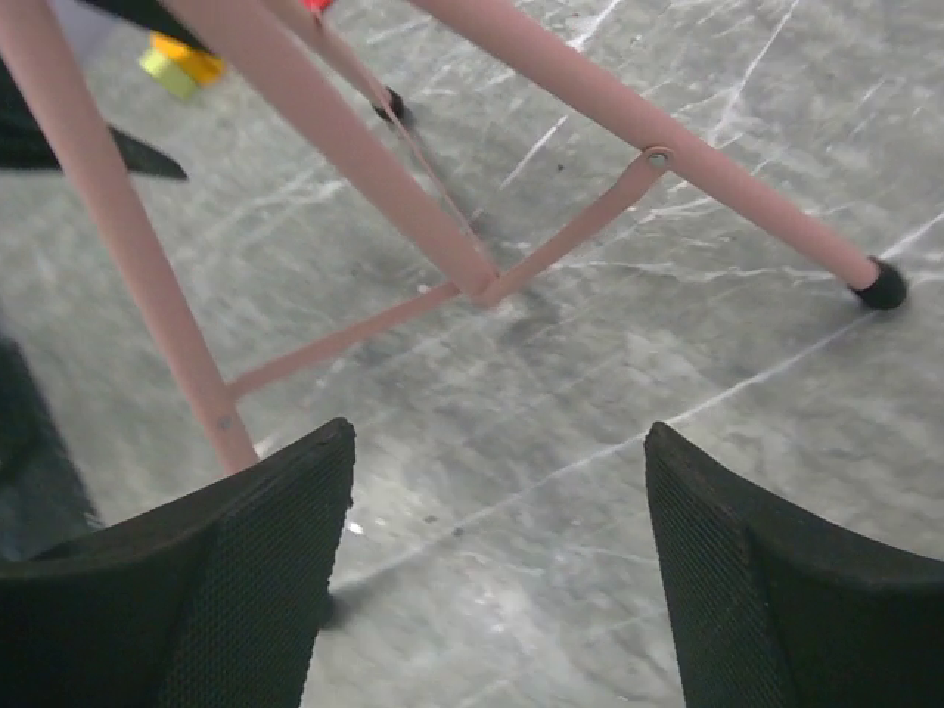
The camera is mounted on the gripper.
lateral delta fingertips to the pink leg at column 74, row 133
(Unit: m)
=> 0.105m to the left
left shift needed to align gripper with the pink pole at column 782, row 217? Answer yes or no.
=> No
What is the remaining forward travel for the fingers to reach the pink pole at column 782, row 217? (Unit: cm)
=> 10.5cm
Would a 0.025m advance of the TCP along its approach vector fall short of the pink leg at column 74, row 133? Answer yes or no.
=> Yes
